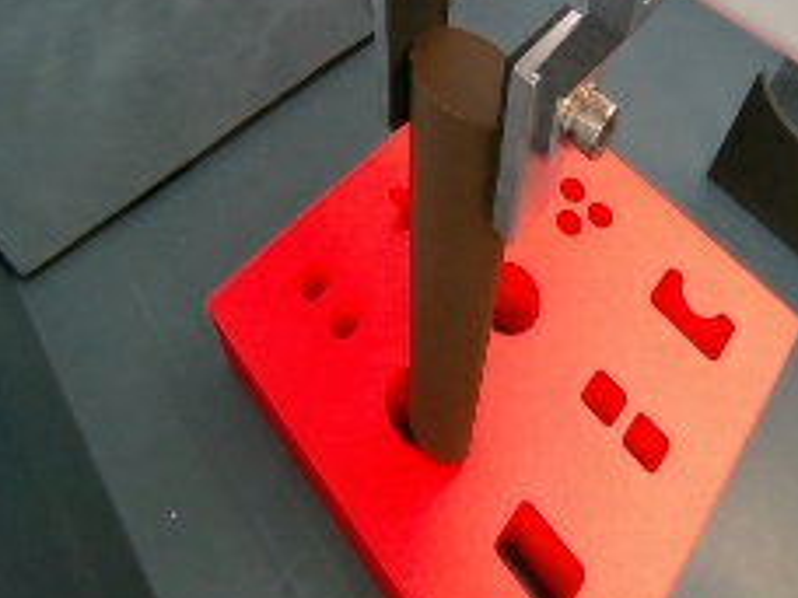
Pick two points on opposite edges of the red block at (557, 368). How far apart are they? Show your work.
Actual span ≈ 23.2 cm
Edge pixels: (357, 547), (704, 237)
Apparent span = √((704 − 357)² + (547 − 237)²) = 465 px
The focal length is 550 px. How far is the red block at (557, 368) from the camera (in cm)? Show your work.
Distance from the camera = focal length × actual span / apparent span = 550 × 23.2 / 465 = 27.4 cm
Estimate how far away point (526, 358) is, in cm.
28.0
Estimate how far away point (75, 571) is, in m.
0.224
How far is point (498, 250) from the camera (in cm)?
16.8
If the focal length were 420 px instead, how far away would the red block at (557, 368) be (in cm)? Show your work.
Distance from the camera = focal length × actual span / apparent span = 420 × 23.2 / 465 = 21.0 cm
